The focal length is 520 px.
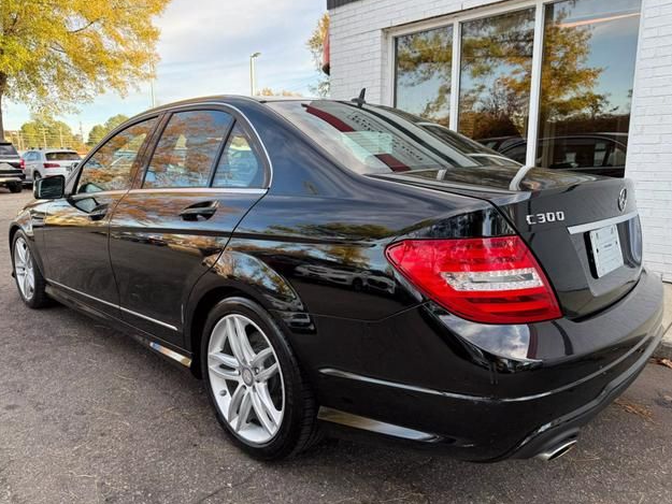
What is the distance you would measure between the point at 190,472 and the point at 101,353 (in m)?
1.64

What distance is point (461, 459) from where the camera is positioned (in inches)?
68.2

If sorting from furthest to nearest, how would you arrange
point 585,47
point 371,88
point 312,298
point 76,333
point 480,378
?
point 371,88 > point 585,47 > point 76,333 > point 312,298 > point 480,378

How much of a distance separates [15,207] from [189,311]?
12689 mm

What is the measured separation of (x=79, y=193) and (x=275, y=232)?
223 centimetres

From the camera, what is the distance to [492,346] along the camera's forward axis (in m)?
1.59

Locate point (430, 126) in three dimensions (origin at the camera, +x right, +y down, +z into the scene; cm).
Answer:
(53, -71, 292)

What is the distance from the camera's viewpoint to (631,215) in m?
2.28

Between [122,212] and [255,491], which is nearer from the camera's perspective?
[255,491]

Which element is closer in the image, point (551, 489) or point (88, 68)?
point (551, 489)

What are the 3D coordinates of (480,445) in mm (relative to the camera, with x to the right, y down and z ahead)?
(467, 626, 1684)

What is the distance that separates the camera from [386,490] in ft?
6.92

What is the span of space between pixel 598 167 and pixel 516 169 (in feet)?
12.0

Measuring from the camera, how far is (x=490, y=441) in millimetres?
1665

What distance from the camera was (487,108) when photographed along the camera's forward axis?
20.7 ft

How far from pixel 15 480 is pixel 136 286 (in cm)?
109

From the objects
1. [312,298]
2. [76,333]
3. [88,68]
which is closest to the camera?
[312,298]

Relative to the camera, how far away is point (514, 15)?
5775 millimetres

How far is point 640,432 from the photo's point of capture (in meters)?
2.58

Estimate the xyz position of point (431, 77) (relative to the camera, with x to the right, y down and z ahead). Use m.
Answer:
(1.24, -2.25, 6.71)

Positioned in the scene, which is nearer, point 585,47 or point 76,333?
point 76,333

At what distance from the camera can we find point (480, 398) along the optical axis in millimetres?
1620

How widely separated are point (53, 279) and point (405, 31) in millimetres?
5137
